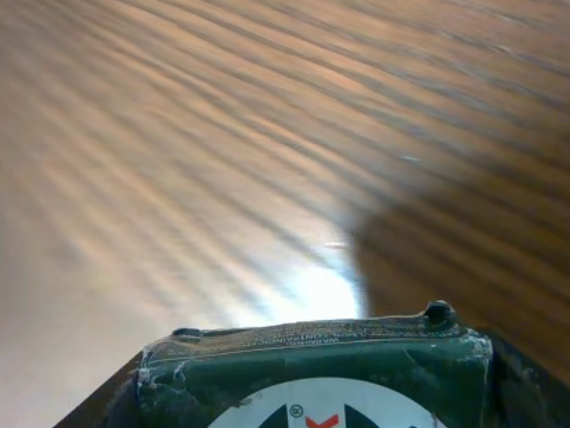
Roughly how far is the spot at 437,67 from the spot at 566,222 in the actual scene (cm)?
I get 5.0 centimeters.
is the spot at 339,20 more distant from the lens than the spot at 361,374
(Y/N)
Y
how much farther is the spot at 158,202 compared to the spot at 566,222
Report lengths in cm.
About 6.7 centimeters.
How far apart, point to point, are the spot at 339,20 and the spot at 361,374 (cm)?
My estimate is 10.0 centimeters.
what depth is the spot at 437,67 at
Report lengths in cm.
It's roughly 11.5 centimeters from the lens.
